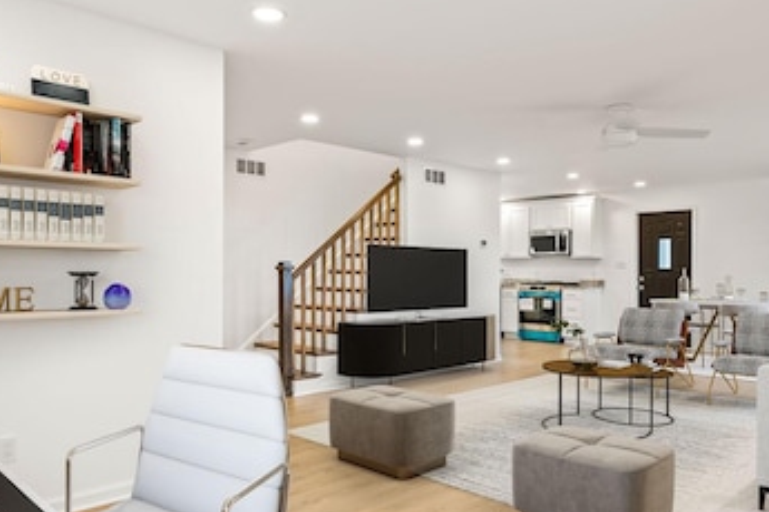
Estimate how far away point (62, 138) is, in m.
2.99
